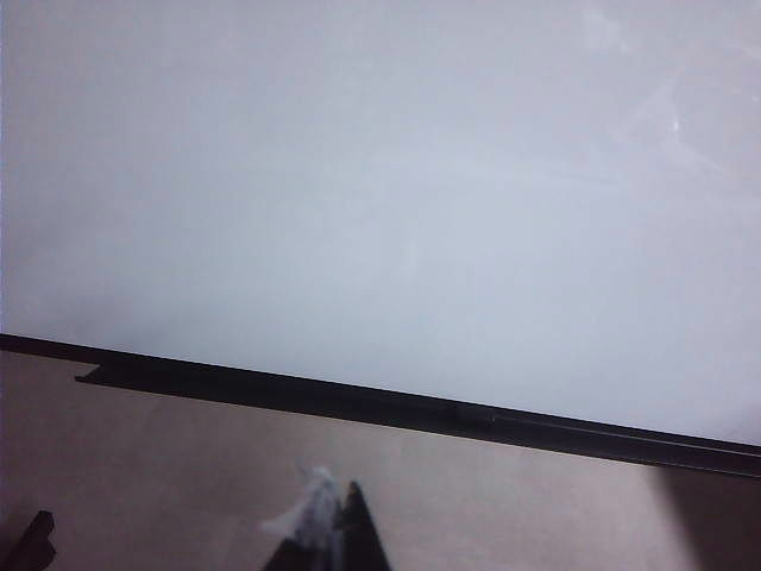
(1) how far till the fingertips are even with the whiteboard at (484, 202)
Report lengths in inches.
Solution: about 12 in
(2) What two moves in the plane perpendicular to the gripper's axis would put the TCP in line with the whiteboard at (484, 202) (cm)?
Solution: 7 cm right, 5 cm down
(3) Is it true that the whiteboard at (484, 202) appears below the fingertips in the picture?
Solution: no
